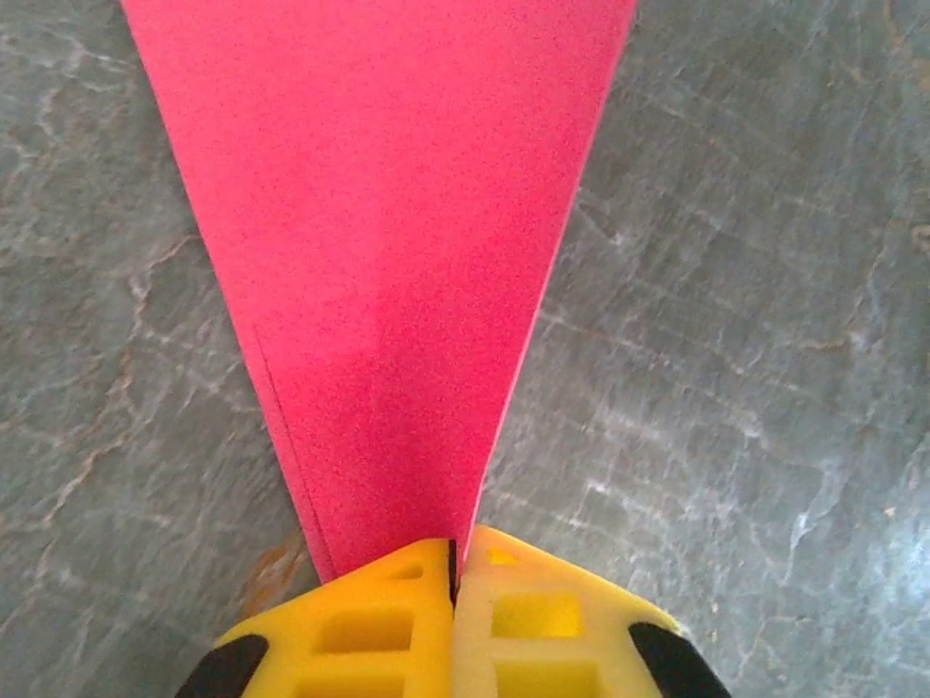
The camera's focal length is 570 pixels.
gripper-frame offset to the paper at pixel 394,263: Left: 1.3 centimetres / up: 4.2 centimetres / forward: 2.7 centimetres.
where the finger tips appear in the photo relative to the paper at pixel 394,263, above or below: Below.
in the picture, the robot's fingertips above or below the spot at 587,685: Above.
